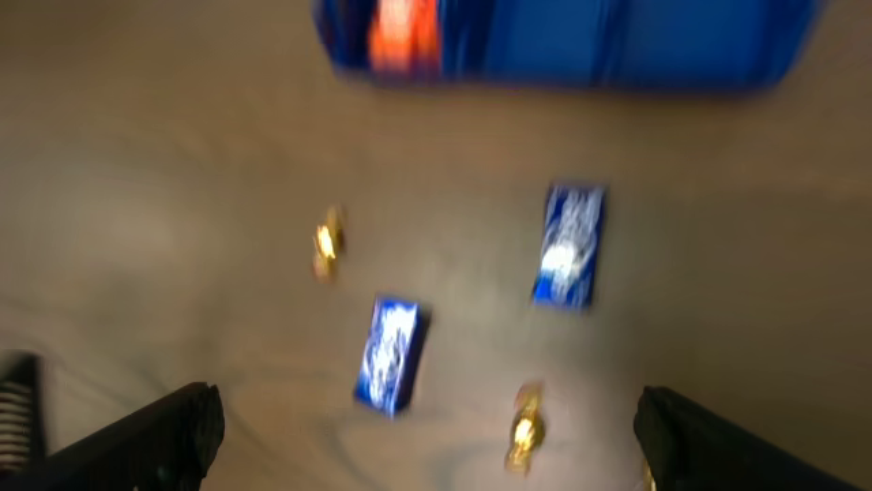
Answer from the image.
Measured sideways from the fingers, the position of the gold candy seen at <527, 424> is 0.059 meters right.
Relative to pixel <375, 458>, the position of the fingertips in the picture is higher.
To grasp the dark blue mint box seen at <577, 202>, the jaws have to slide right.
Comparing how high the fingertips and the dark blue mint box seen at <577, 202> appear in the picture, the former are lower.
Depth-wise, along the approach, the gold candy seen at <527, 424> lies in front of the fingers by 0.137 meters.
